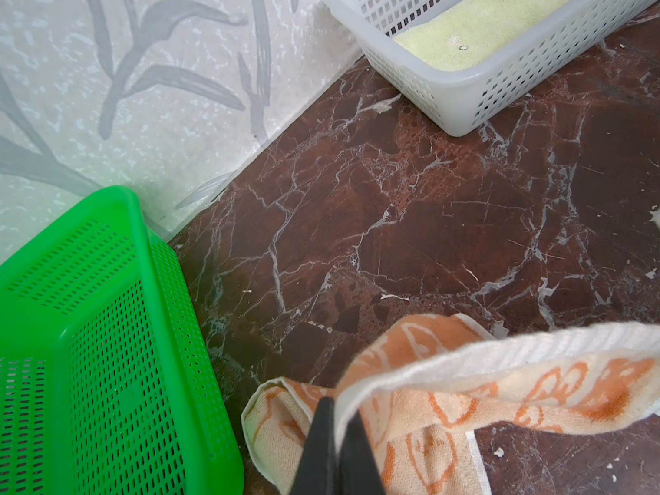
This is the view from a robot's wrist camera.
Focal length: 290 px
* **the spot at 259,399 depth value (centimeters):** 24
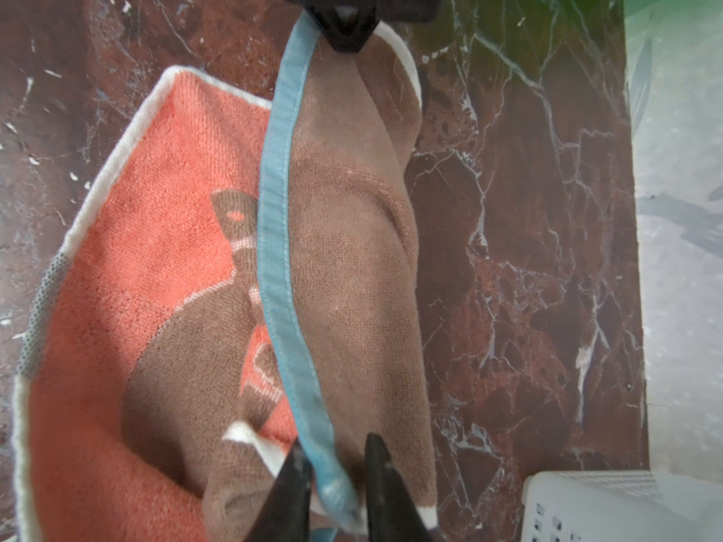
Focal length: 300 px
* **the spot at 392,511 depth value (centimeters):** 6
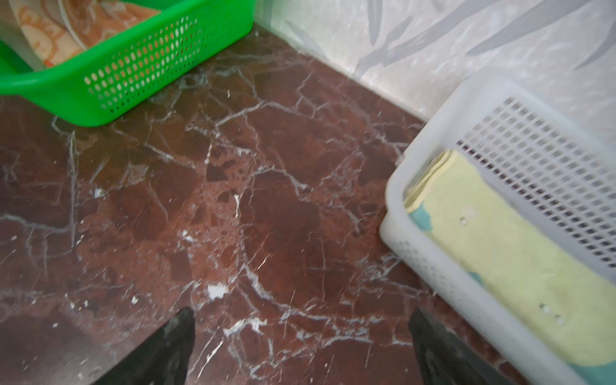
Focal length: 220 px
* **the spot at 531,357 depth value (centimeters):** 15
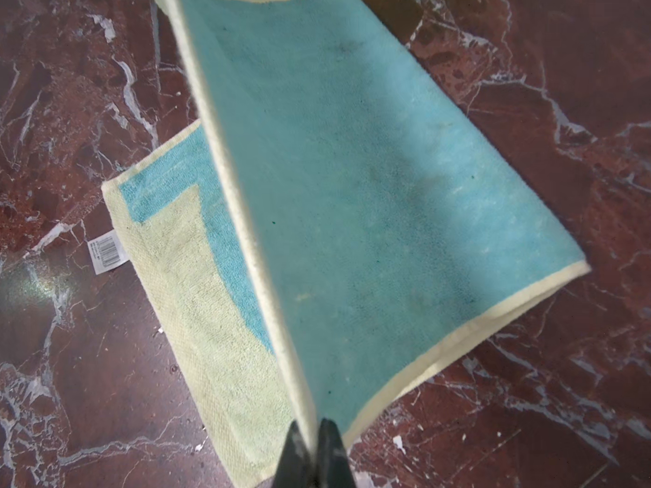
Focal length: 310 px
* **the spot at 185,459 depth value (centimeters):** 20
